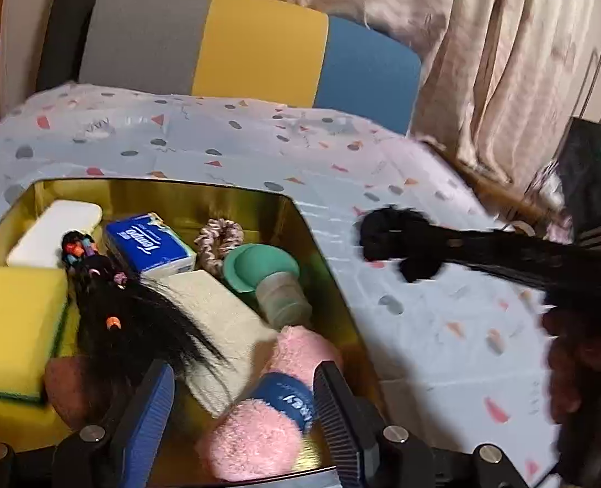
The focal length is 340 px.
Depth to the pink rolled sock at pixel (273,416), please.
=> 16.4 cm.
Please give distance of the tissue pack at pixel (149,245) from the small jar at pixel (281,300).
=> 11.5 cm.
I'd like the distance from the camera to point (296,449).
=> 16.0 cm.
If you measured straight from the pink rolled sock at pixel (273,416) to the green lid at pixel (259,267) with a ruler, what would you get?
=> 13.7 cm.
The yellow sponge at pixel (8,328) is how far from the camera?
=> 15.3 cm.
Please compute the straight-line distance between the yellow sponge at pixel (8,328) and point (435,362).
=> 36.9 cm.
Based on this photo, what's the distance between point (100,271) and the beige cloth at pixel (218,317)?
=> 9.3 cm.
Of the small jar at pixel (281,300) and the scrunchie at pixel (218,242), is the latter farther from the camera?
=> Yes.
